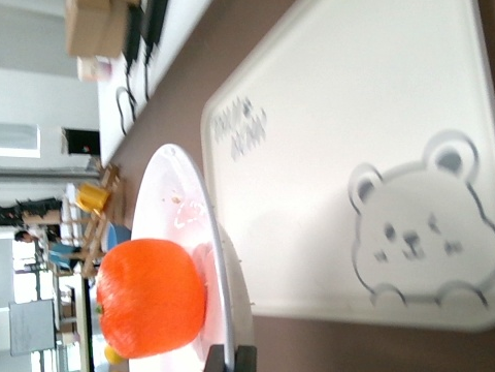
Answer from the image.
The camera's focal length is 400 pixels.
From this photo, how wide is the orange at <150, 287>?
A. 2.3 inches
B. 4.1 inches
A.
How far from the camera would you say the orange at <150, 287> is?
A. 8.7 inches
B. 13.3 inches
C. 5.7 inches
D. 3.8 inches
A.
